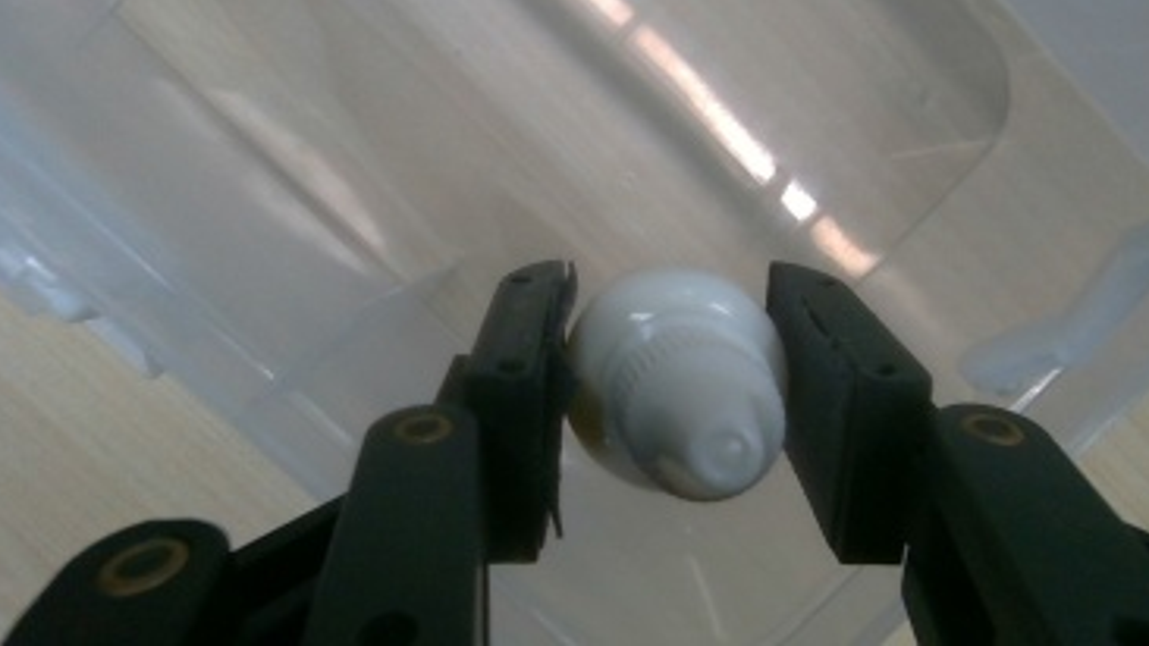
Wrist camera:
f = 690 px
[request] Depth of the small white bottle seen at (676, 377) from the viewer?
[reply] Depth: 7.6 cm.
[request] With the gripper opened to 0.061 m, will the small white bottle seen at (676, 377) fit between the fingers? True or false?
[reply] True
